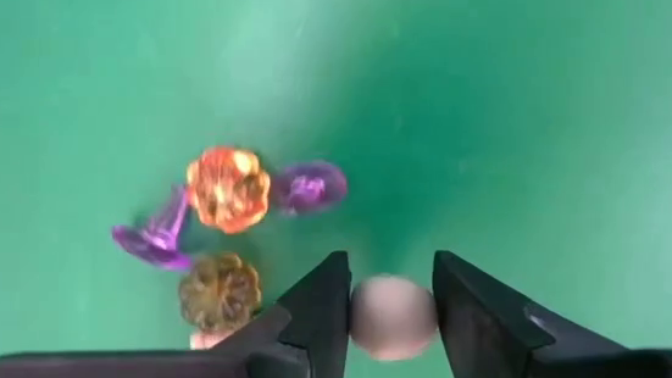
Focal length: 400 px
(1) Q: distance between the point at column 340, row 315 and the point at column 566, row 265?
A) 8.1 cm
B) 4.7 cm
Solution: A
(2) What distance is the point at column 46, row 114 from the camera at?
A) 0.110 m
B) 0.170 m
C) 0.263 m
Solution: A
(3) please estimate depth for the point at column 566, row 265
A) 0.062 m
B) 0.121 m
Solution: B
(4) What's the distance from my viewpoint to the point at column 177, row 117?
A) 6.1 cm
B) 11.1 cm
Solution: B
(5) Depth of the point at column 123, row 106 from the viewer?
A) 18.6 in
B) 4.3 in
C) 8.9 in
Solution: B
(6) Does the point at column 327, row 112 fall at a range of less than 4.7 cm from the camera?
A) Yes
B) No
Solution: B
